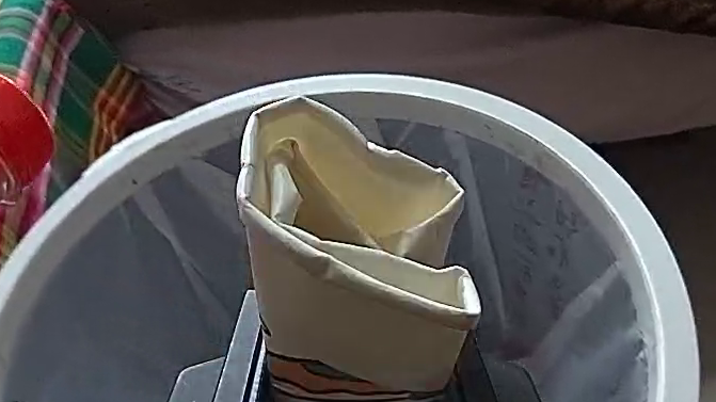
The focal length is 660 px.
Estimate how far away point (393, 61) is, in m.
0.513
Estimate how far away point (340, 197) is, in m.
0.100
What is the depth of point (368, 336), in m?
0.083
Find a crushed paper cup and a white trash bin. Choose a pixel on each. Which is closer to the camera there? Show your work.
Crushed paper cup: pixel (348, 224), depth ≈ 9.8 cm
White trash bin: pixel (129, 282), depth ≈ 26.5 cm
Compare the depths: 9.8 < 26.5
Closer to the camera: crushed paper cup
